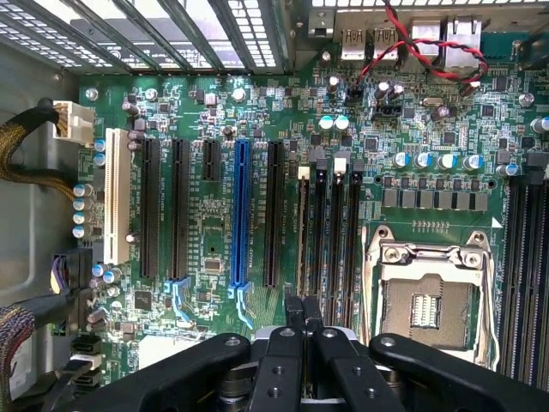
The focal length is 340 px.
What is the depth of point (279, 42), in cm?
16.6
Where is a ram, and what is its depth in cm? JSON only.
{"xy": [302, 231], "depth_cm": 20.8}
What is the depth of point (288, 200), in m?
0.212
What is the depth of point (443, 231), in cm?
20.3
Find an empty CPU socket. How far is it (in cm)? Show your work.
Position in the image: (429, 304)
Edges: (378, 289), (485, 296)
Apparent size = √((485 - 378)² + (296 - 289)²) = 107 px
Physical size ≈ 6.1 cm
Distance from the camera = focal length · physical size / apparent size = 340 · 6.1 / 107 = 19.4 cm
